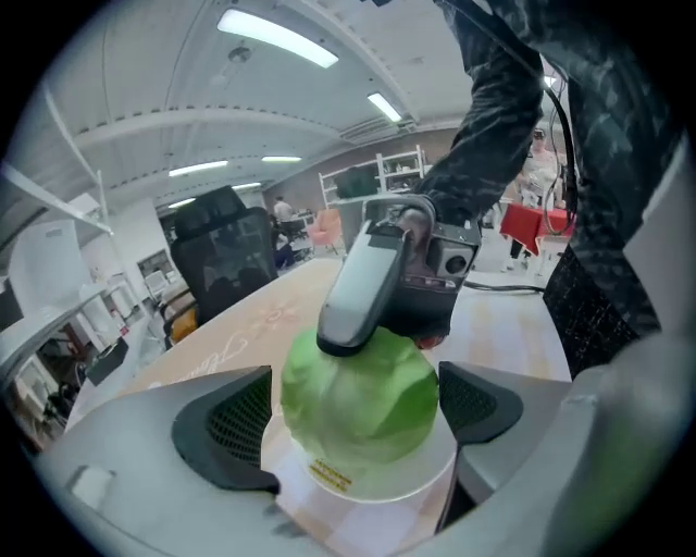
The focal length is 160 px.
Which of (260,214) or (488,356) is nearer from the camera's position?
(488,356)

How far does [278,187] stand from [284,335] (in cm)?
607.3

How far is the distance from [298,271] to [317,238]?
9.289 feet

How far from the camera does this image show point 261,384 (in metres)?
0.07

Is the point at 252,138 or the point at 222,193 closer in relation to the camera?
the point at 222,193

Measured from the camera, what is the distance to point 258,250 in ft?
2.32

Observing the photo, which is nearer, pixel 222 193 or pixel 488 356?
pixel 488 356

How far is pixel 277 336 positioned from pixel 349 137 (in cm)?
504.1

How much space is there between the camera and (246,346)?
22.9 centimetres

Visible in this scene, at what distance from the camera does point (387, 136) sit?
11.150 ft

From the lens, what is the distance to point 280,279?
45.9 cm

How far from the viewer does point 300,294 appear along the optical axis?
355 mm

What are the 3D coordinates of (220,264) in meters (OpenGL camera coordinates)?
(-0.605, 0.068, -0.640)

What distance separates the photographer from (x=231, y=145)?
251.6cm

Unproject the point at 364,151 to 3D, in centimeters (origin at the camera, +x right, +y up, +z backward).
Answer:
(35.3, 341.7, -373.9)

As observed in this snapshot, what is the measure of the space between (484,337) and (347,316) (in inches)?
7.78

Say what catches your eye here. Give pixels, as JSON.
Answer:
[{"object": "round green cabbage", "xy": [359, 394]}, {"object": "white plate", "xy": [381, 487]}]

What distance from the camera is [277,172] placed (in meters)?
4.57
